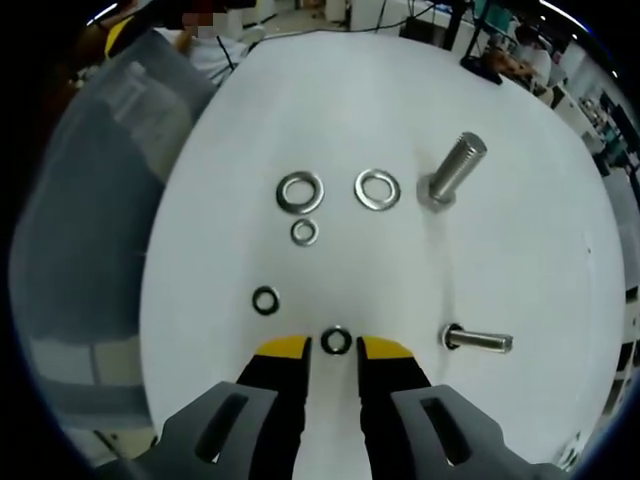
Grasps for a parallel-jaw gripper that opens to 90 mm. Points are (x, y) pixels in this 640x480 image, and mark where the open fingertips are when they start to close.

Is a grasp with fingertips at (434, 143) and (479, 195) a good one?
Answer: Yes

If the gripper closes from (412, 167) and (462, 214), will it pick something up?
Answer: No

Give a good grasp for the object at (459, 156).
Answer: [[430, 150], [476, 192]]

